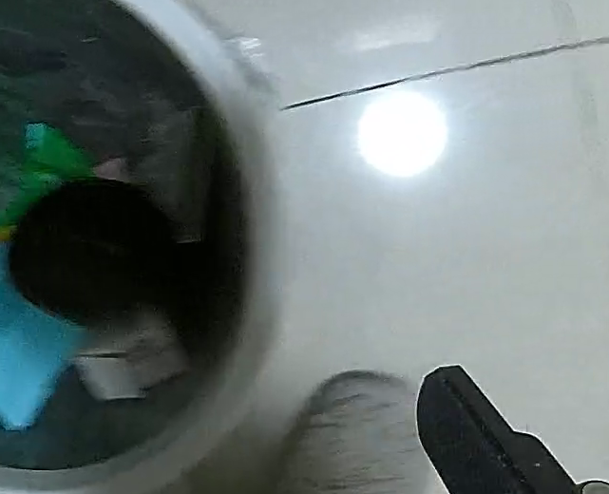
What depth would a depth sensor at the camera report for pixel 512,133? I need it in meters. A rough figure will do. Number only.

0.44

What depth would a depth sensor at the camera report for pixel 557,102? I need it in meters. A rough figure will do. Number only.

0.44

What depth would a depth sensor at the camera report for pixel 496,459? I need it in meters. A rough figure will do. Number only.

0.09

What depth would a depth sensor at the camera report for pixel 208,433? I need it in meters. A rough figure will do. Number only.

0.20

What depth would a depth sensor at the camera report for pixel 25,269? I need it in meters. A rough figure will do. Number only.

0.23

